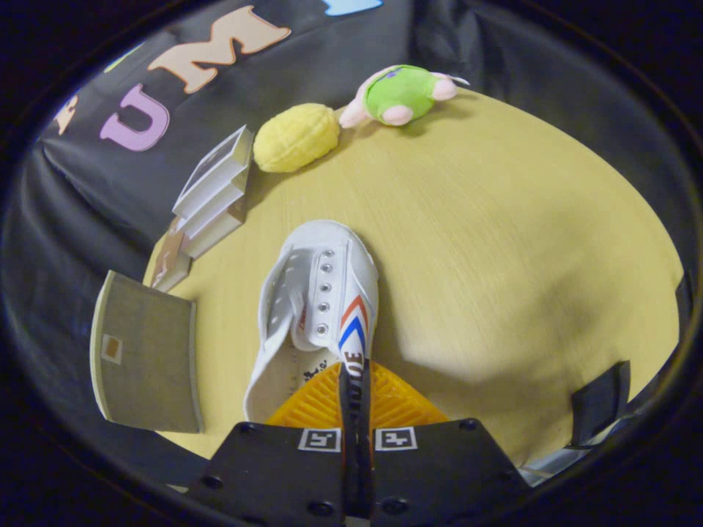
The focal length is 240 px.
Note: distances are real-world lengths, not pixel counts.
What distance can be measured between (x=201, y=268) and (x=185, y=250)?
6.9cm

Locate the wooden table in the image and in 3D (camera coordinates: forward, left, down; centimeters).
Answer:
(506, 241), at (18.6, -14.0, -2.4)

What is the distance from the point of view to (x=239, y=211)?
0.418m

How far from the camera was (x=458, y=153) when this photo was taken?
10.03 inches

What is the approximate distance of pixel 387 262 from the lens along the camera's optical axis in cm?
23.3

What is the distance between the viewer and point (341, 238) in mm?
214

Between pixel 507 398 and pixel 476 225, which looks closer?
pixel 507 398

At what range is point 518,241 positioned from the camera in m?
0.180

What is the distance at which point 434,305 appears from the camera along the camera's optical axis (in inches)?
7.54

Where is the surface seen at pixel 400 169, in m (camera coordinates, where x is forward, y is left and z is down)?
(0.289, -0.064, -0.142)

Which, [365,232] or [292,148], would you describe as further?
[292,148]

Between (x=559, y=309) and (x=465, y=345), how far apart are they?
89 mm

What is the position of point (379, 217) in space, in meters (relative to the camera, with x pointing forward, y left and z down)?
(0.268, -0.032, -0.061)

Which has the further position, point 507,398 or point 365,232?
point 365,232

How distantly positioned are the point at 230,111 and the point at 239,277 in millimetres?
670

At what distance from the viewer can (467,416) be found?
13.1 cm

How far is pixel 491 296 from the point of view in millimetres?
171

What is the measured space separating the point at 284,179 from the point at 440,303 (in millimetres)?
373
